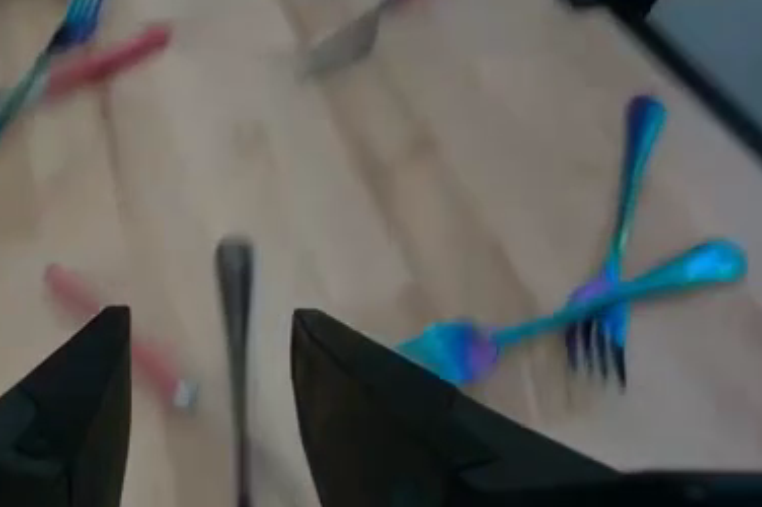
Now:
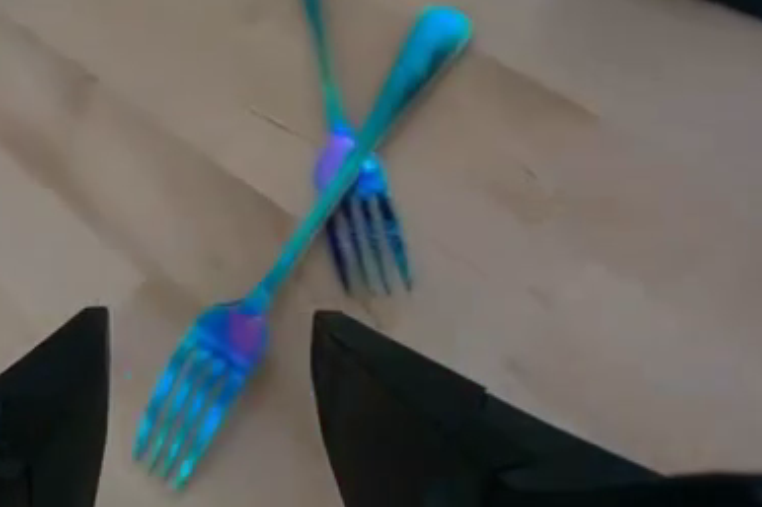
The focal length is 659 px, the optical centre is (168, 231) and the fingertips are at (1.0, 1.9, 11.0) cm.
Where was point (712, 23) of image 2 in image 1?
out of view
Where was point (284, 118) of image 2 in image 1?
[568, 249]
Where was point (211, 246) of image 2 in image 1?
[470, 290]
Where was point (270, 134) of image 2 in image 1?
[551, 251]
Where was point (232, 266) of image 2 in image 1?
[478, 312]
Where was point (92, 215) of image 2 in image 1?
[391, 223]
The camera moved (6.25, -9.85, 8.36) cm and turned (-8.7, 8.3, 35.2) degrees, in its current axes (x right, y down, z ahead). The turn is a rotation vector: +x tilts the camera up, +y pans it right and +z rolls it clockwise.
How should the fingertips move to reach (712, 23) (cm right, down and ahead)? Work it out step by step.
In image 1: out of view, so can't triangulate
Estimated depth ≈ 22.7 cm
Right of the camera ≈ 19.0 cm
Down from the camera ≈ -7.3 cm
Offset = (right, down, depth) − fingertips = (19.0, -7.3, 22.7) − (1.0, 1.9, 11.0) = (18.0, -9.2, 11.7) cm
Would closing now pinch that exact spot? no
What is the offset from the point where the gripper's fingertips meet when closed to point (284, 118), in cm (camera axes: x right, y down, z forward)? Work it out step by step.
In image 1: (568, 249)
Lens distortion: small
Without the rotation = (568, 249) rotated by (8.7, -8.3, -35.2) degrees = (375, -42)
Shift in y = -42 − 118 = -160 px
Pixels from centre = -42 − 231 = -273 px
Depth = (focal length × move down − pixels from centre × move ahead) / shift = (659 × (-9.85) − (-273) × 8.36) / (-160) = (-6491.15 − (-2282.28)) / (-160) = -4208.87 / (-160) = 26.3 cm
Right of the camera = (x − centre x) × depth / focal length = (284 − 168) × 26.3 / 659 = 4.6 cm
Down from the camera = (y − centre y) × depth / focal length = (118 − 231) × 26.3 / 659 = -4.5 cm
Offset = (right, down, depth) − fingertips = (4.6, -4.5, 26.3) − (1.0, 1.9, 11.0) = (3.6, -6.4, 15.3) cm
Would closing now pinch that exact spot? no
